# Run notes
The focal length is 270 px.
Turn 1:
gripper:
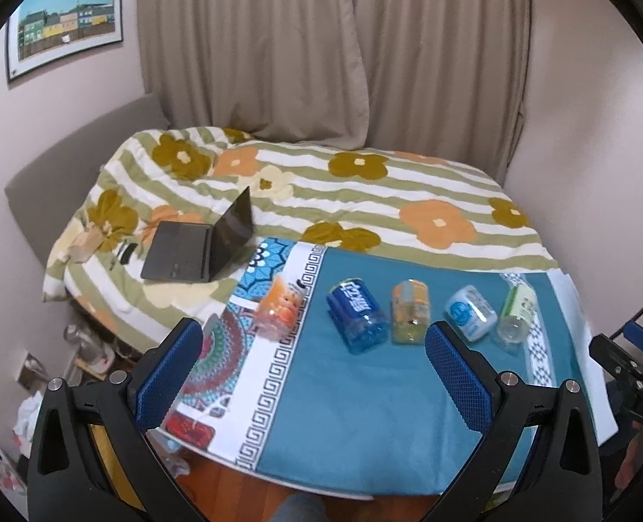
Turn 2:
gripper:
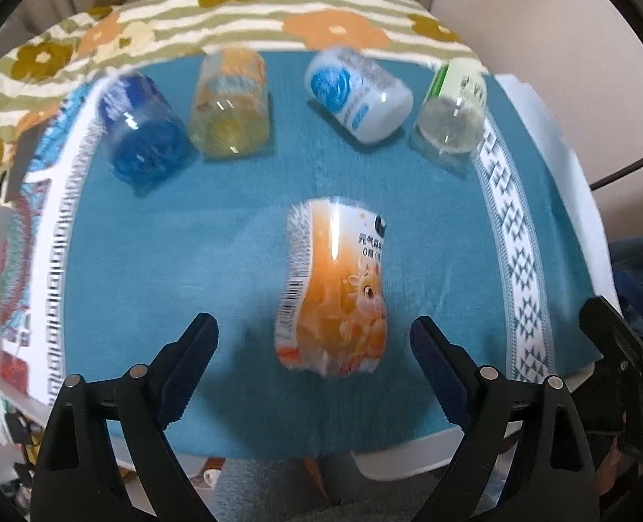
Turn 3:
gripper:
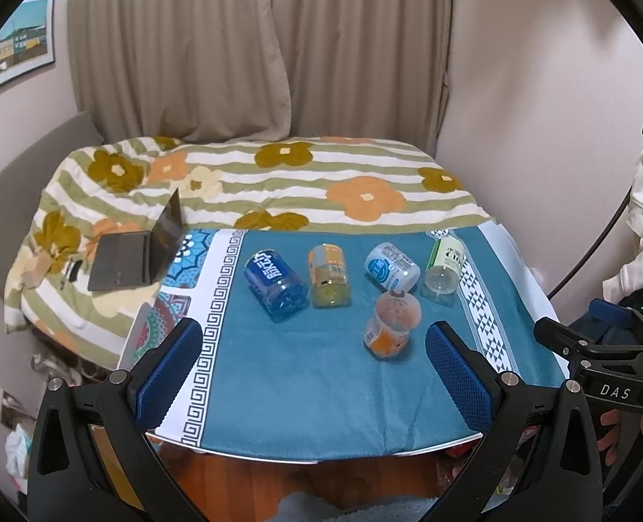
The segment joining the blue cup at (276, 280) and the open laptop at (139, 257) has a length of 24.7 in.
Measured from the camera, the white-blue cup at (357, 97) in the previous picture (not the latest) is 6.4 in away.
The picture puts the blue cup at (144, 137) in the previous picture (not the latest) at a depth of 5.5 in.
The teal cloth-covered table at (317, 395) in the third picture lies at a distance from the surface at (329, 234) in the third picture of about 12.4 in.
